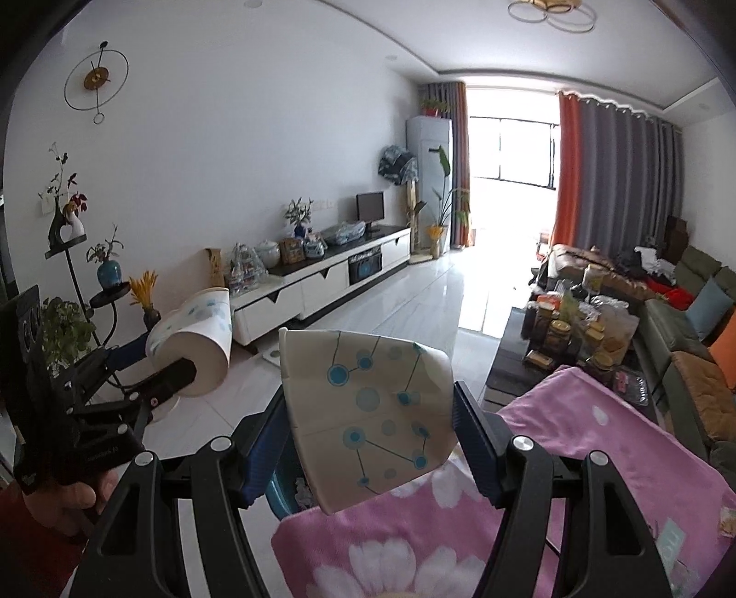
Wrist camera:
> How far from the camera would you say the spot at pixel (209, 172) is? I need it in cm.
138.8 centimetres
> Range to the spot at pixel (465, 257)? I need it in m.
3.403 metres
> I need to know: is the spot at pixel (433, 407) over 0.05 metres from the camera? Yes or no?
Yes
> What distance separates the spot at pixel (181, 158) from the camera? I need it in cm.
119.8 centimetres
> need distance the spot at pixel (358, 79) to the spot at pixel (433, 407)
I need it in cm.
312.7 centimetres
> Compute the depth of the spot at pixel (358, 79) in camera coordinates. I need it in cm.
207.6 centimetres
